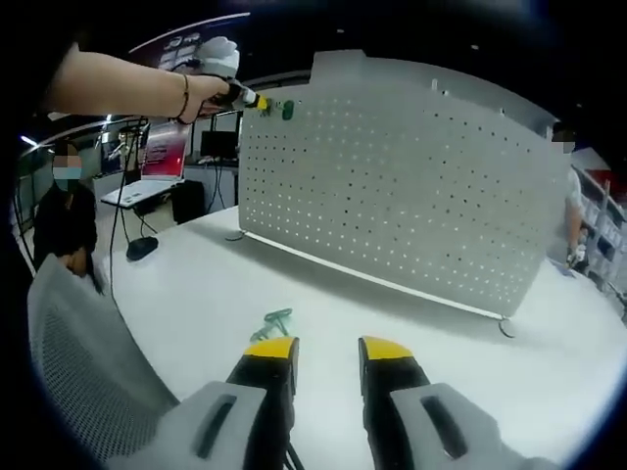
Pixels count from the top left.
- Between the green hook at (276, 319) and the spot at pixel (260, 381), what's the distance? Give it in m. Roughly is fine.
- 0.23 m
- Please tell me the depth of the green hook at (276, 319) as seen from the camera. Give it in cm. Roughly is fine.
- 28 cm
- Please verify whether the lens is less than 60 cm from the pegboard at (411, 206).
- Yep
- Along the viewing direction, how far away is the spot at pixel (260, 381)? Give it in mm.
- 63 mm
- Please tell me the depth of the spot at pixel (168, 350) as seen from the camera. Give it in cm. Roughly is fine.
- 19 cm
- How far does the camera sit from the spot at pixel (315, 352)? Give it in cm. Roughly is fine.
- 24 cm
